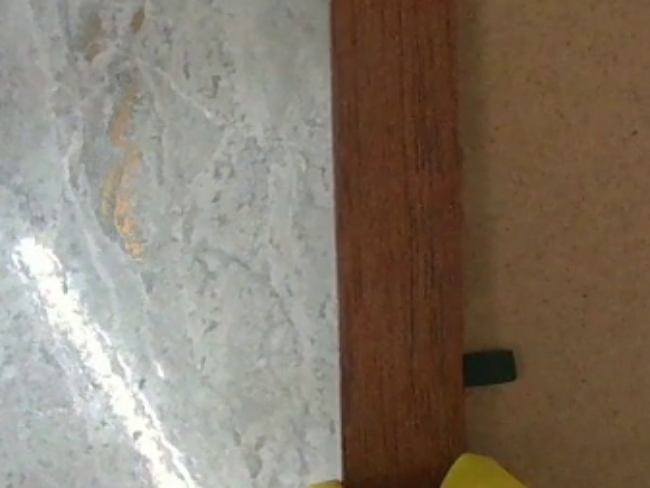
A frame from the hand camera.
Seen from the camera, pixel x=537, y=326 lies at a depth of 122 millimeters.
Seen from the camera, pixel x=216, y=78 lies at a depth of 144 millimeters.
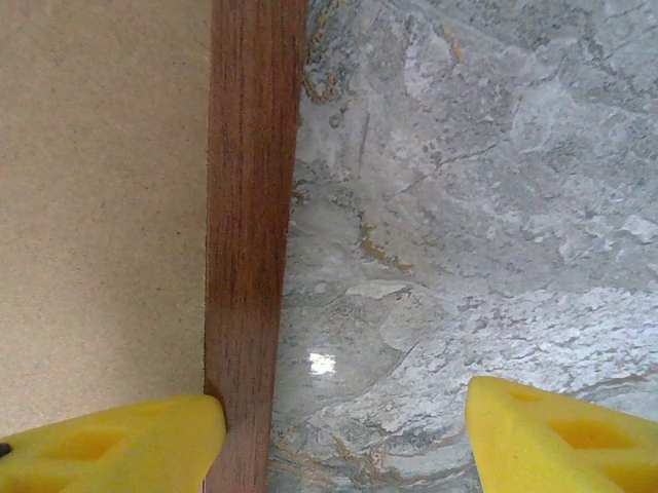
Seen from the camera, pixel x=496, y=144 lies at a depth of 91 millimeters.
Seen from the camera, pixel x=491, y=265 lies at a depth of 103 millimeters.
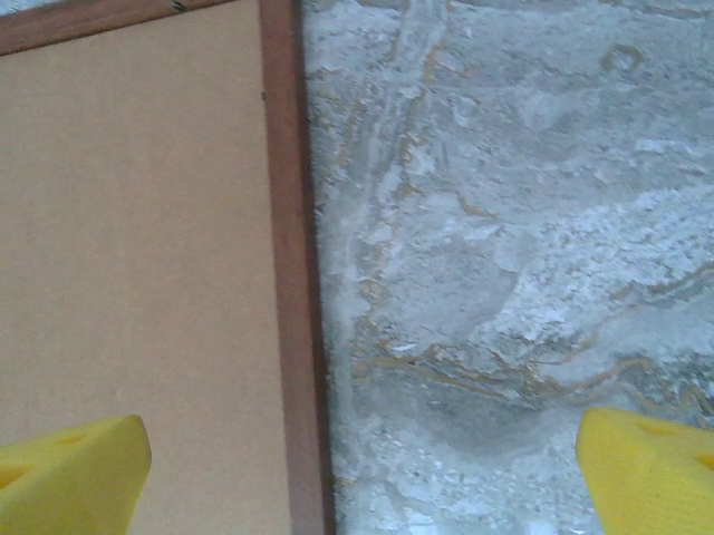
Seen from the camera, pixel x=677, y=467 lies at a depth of 66 millimeters.
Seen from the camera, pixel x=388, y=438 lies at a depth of 188 millimeters.
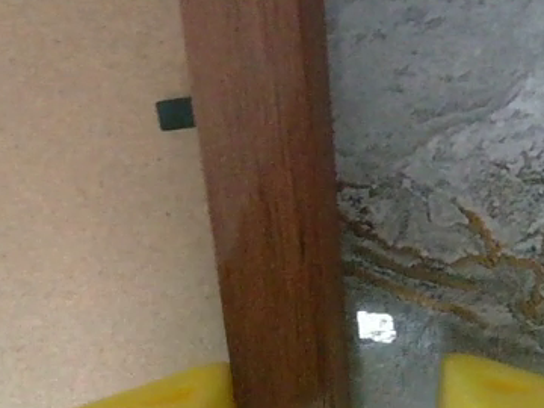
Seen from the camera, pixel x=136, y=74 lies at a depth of 86 millimeters.
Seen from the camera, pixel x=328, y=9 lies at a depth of 80 millimeters.
